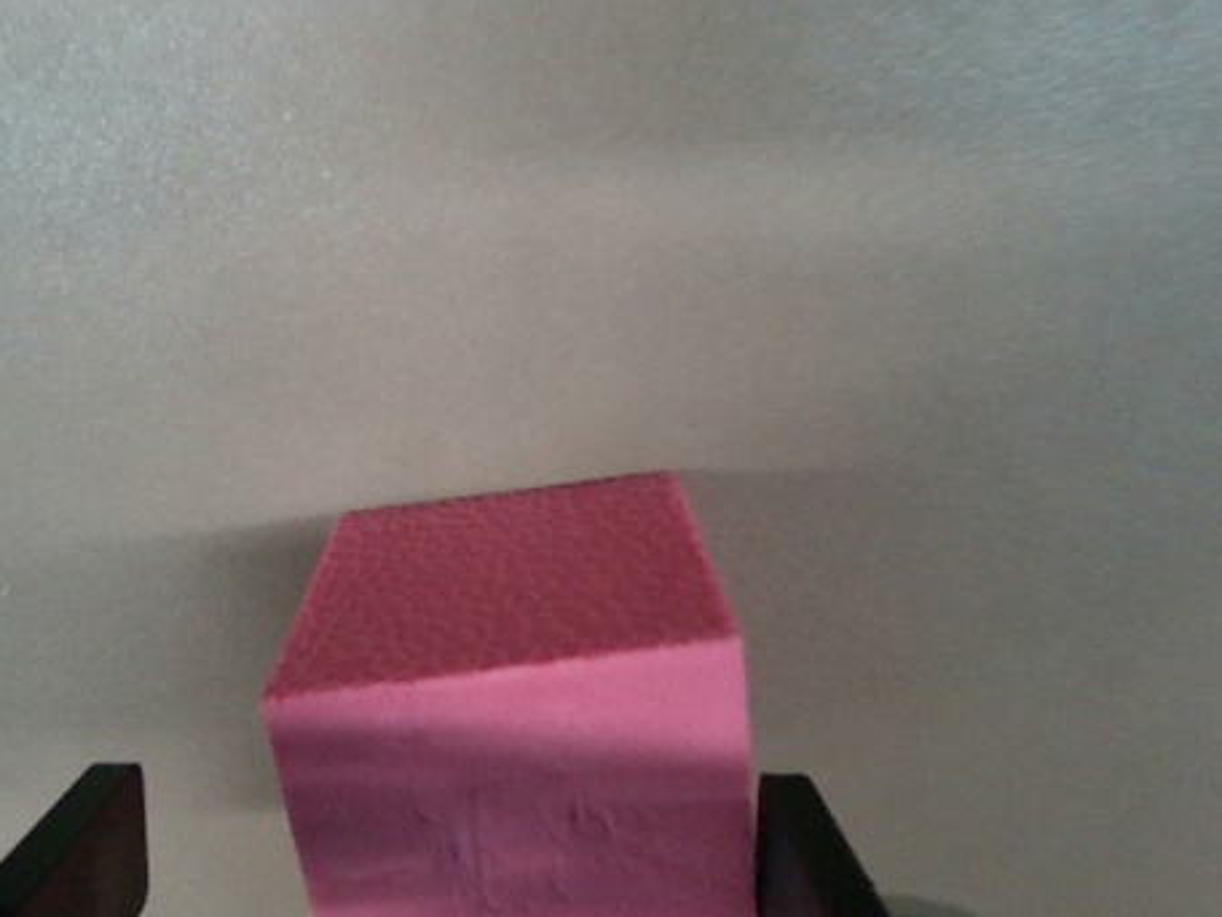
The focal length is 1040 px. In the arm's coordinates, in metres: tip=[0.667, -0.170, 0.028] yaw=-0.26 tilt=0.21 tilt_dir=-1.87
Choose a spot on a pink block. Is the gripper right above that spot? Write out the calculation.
Pink block: at (526, 784)
Where the gripper would land: (452, 827)
Offset right in the image ≈ 0.012 m
Offset up in the image ≈ 0.025 m
Image right, in the arm's axes = (cos(yaw), sin(yaw)) = (cos(-0.26), sin(-0.26)) = (0.966, -0.257)
Image up, in the arm's axes = (-sin(yaw), cos(yaw)) = (0.257, 0.966)
Move = offset right * image right + offset up * image up = 0.012 * (0.966, -0.257) + 0.025 * (0.257, 0.966) = (0.018, 0.021) m
New position = tip + move = (0.667, -0.170) + (0.018, 0.021) = (0.685, -0.149) m
Length of the move = sqrt(0.018^2 + 0.021^2) = 0.028 m
Lined up (within 0.02 m)? 0.028 >= 0.02, so no
